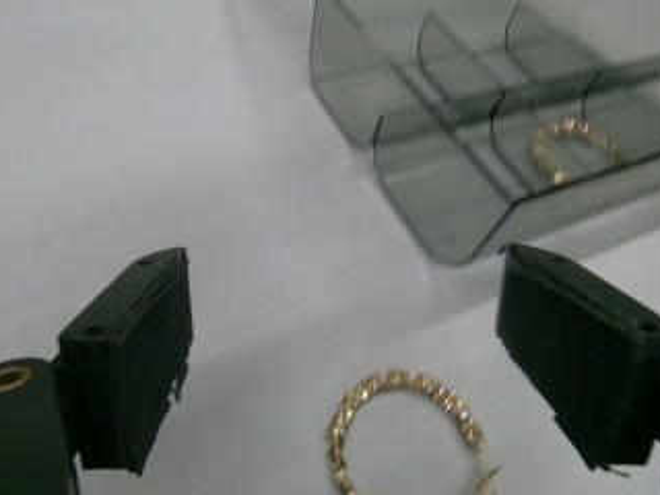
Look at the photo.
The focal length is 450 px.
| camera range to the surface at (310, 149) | 19cm |
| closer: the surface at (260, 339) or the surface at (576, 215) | The surface at (260, 339) |
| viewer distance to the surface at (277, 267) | 15cm |
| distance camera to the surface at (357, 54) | 17cm |
